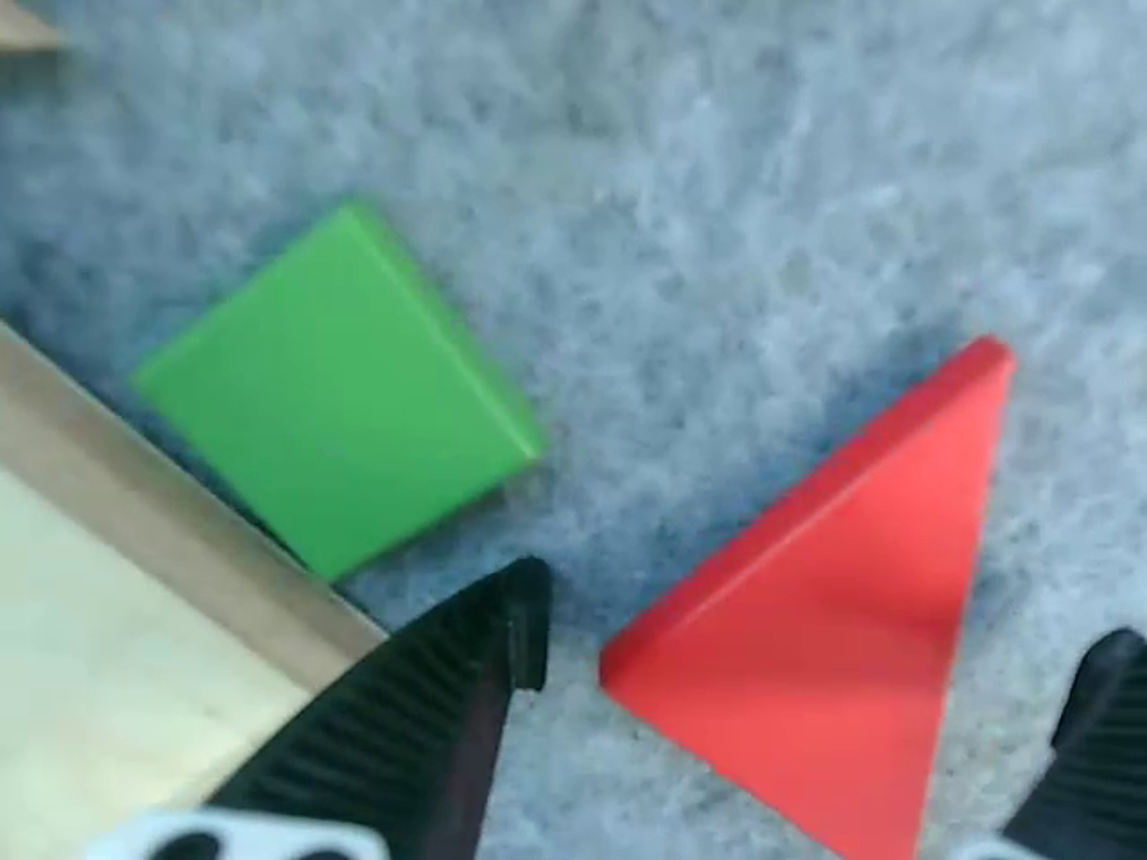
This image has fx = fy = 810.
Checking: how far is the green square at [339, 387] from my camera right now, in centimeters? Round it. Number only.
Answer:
9
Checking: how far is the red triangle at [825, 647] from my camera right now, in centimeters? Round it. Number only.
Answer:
11
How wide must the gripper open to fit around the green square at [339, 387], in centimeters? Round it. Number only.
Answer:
4
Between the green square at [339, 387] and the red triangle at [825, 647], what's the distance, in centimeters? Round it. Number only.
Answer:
7
